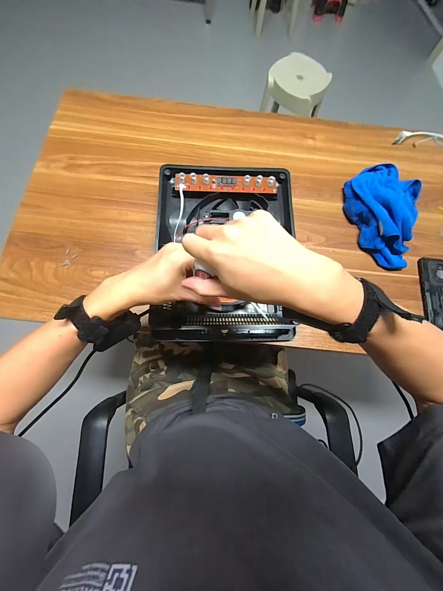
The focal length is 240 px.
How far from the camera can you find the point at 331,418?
51.7cm

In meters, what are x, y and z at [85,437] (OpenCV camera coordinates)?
(-0.275, 0.288, 0.486)

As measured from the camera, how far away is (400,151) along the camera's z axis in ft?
2.083

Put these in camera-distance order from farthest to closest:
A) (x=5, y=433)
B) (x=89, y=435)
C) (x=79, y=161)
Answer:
(x=79, y=161)
(x=89, y=435)
(x=5, y=433)

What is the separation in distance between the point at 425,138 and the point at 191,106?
0.639 metres

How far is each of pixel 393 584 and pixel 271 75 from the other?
1550mm

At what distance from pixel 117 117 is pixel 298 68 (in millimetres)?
1017

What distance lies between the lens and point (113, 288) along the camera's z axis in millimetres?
305

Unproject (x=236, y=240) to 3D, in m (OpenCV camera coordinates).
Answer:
(0.014, -0.050, 0.218)

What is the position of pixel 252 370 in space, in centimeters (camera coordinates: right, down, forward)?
(7.9, 19.4, 61.8)

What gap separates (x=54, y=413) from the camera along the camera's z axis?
72.6 centimetres

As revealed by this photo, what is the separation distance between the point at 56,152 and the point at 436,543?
0.869 meters

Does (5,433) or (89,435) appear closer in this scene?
(5,433)

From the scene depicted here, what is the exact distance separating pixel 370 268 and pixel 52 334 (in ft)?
1.955

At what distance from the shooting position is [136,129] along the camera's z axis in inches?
23.63

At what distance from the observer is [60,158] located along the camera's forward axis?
1.843ft

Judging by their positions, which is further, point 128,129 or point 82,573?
point 128,129

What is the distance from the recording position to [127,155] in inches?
22.88

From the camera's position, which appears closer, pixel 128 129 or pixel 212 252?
pixel 212 252

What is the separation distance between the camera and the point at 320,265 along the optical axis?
21.1cm

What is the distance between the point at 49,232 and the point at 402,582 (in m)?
0.701

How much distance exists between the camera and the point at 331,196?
1.901ft

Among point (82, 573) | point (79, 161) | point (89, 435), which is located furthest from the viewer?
point (79, 161)
